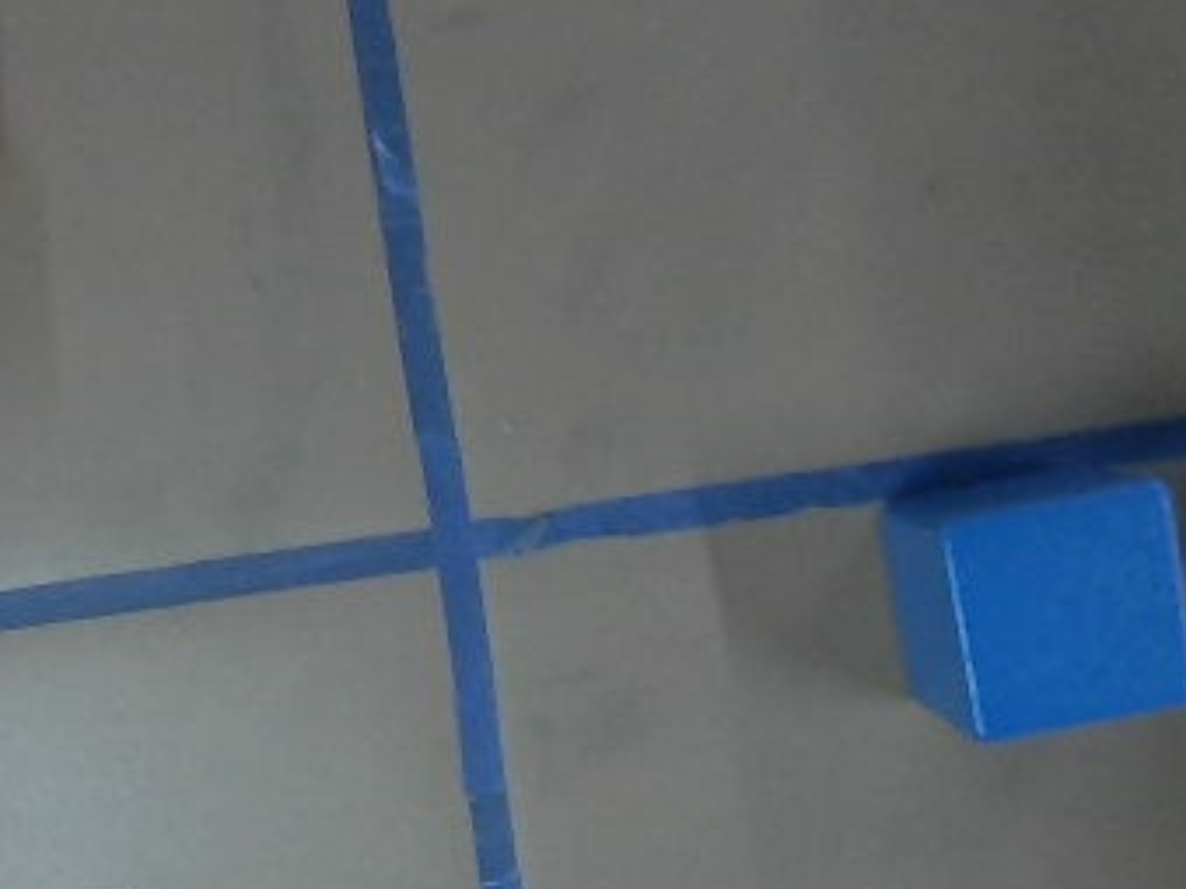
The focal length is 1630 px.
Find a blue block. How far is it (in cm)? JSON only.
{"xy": [1037, 586], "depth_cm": 34.7}
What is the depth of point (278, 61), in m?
0.380
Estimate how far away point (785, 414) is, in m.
0.391
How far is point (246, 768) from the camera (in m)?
0.403
